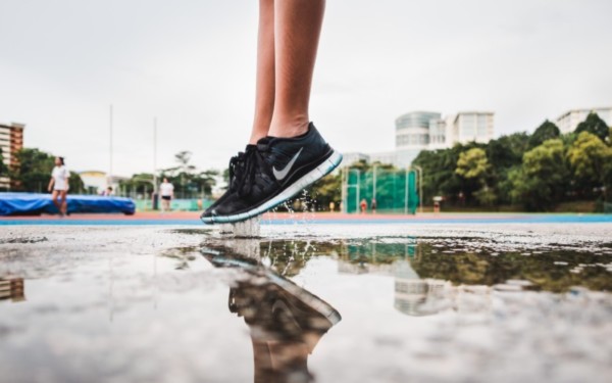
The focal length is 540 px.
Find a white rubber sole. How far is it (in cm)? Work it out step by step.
Position in the image: (283, 194)
Edge pixels: (204, 223), (341, 161)
Span in the image = sqrt((341 - 204)^2 + (223 - 161)^2) = 150 px
True span ≈ 25.6 cm
Distance from the camera = focal length * true span / span in the image = 540 * 25.6 / 150 = 92.2 cm
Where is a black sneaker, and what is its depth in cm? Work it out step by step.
Position in the image: (274, 176)
Edge pixels: (204, 222), (325, 142)
Span in the image = sqrt((325 - 204)^2 + (222 - 142)^2) = 145 px
True span ≈ 24.9 cm
Distance from the camera = focal length * true span / span in the image = 540 * 24.9 / 145 = 92.7 cm
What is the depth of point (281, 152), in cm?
89.8
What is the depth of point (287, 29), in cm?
87.0
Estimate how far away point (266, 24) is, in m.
1.06
